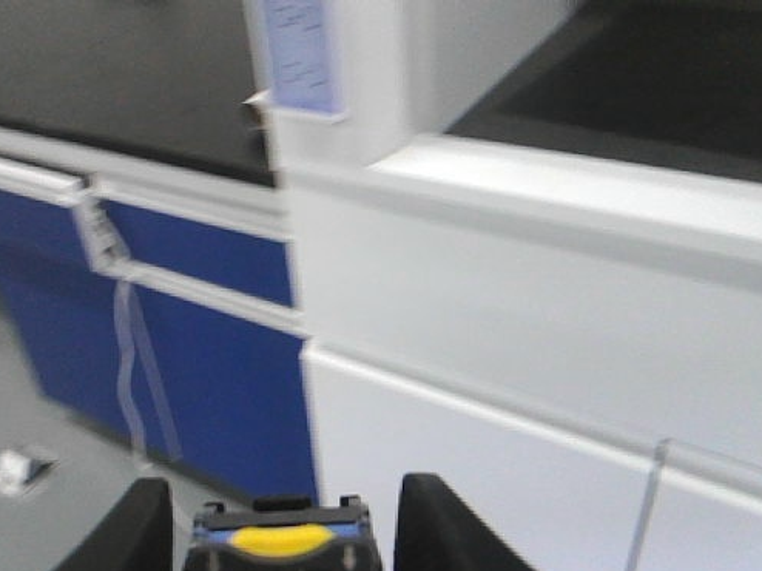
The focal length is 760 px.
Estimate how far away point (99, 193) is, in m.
1.079
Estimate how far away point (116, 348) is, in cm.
132.0
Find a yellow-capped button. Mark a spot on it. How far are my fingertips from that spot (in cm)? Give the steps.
Where the fingertips would meet: at (289, 527), depth ~ 12.0 cm
Yellow-capped button: at (301, 539), depth ~ 11.4 cm
Forward = object depth - fingertip depth = 11.4 - 12.0 = -0.6 cm
Right of the fingertips ~ 0.2 cm
Down from the fingertips ~ 0.0 cm
Straight-line distance = sqrt(forward**2 + right**2 + down**2) = sqrt((-0.6)**2 + 0.2**2 + 0.0**2) = 0.6 cm
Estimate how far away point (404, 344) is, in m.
0.743
